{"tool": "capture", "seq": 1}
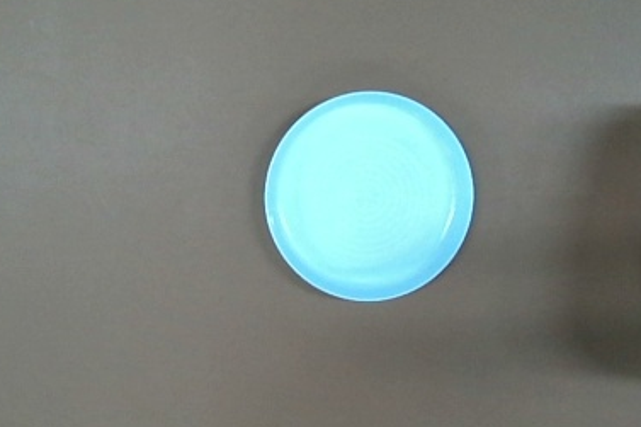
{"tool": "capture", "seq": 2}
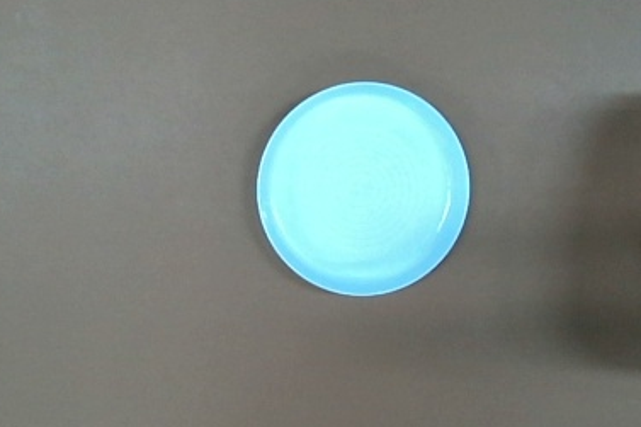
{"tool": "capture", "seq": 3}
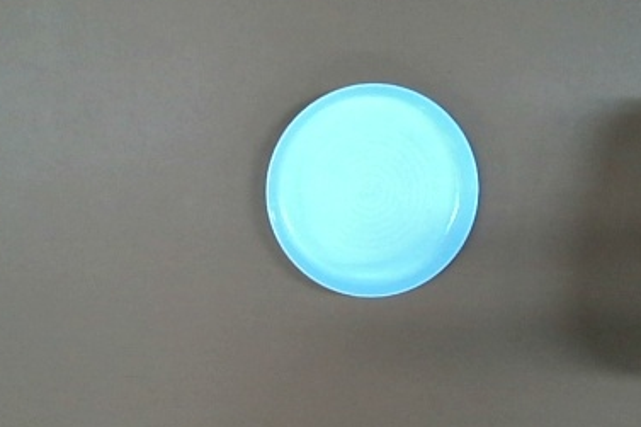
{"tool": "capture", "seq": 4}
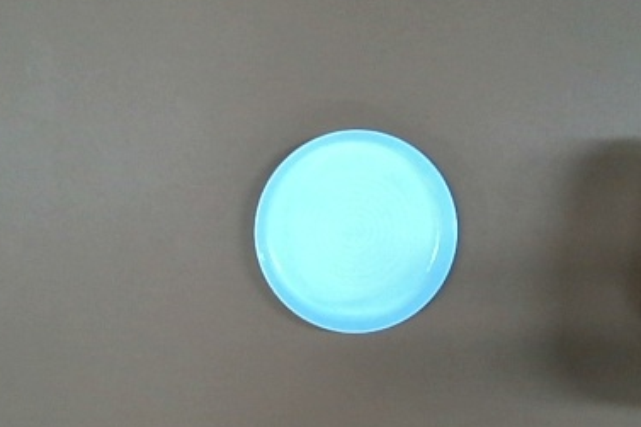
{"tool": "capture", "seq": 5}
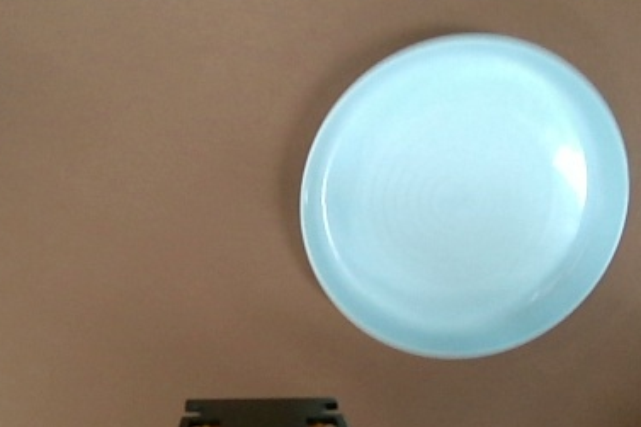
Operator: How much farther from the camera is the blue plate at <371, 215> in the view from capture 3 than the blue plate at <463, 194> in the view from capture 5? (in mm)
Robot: 205
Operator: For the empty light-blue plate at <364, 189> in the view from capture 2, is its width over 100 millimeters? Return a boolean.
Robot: True
